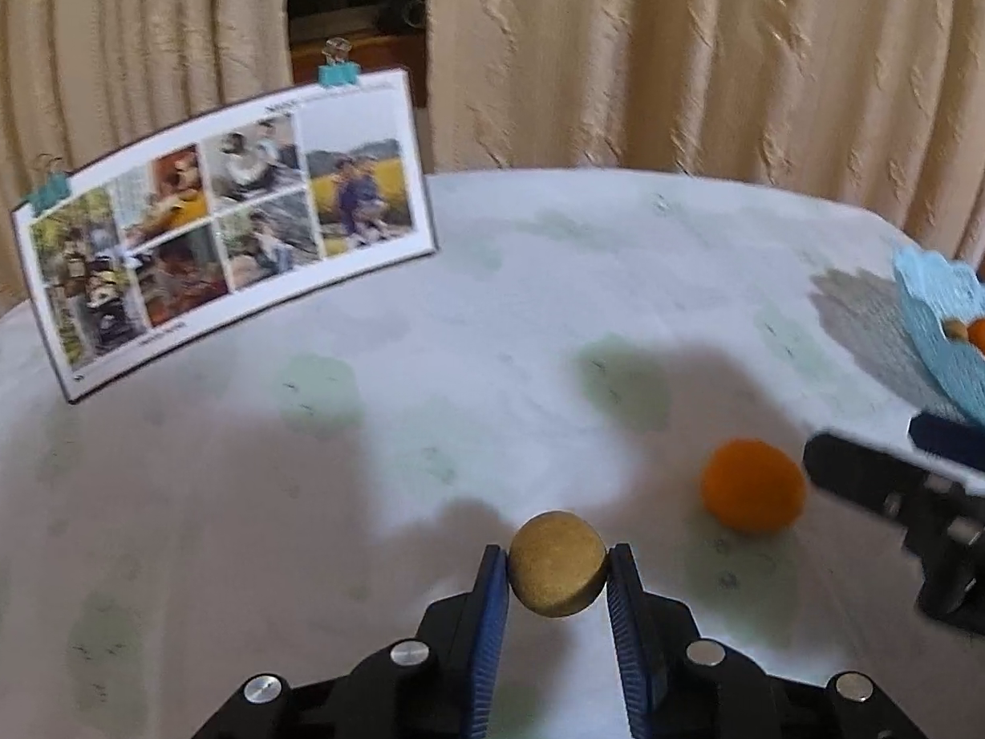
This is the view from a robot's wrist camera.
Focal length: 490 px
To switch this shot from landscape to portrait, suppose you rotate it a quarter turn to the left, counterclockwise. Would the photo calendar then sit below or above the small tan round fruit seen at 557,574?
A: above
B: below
B: below
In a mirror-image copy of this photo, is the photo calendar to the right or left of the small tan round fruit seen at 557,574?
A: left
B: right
B: right
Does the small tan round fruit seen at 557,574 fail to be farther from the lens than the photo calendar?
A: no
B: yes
B: yes
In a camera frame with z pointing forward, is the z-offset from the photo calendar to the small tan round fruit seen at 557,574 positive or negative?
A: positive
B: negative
B: negative
